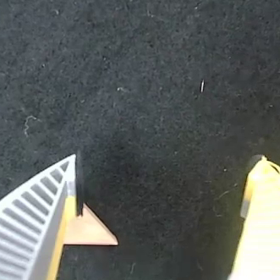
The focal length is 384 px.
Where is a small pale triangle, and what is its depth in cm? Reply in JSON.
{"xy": [90, 230], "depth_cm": 14.5}
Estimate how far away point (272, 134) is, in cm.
15.2
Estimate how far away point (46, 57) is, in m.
0.141
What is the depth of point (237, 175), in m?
0.151
